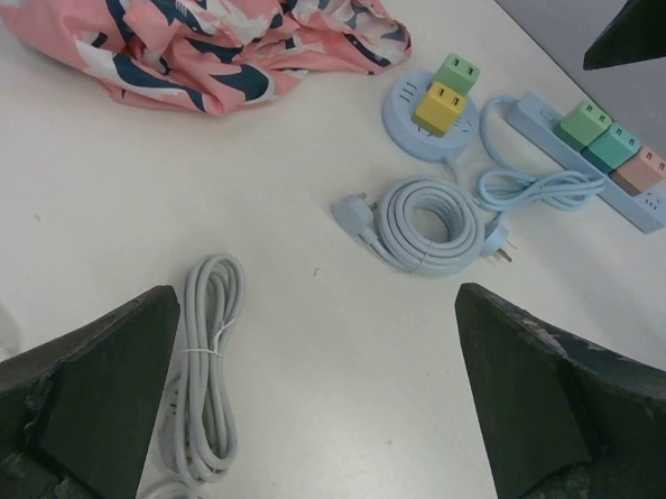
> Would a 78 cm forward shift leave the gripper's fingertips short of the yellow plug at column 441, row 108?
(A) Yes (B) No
(B) No
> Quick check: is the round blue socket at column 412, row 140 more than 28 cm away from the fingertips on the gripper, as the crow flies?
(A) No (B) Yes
(B) Yes
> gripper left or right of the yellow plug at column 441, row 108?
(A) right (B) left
(B) left
